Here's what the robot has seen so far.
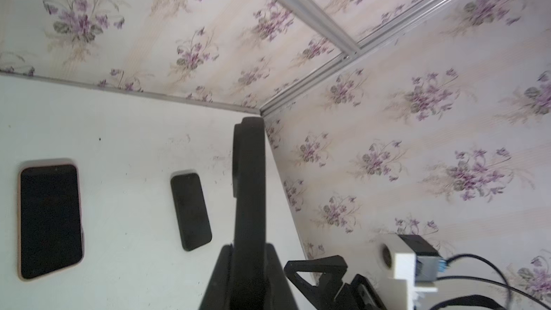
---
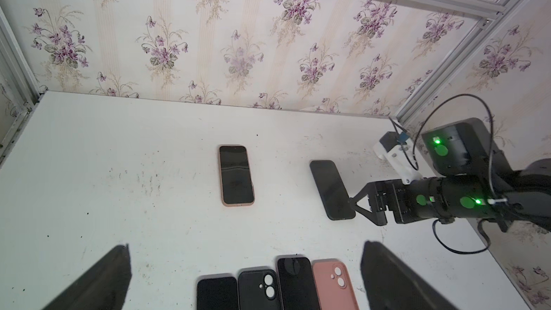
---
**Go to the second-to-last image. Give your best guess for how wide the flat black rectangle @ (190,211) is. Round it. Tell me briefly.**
The flat black rectangle @ (190,211): about 0.07 meters.

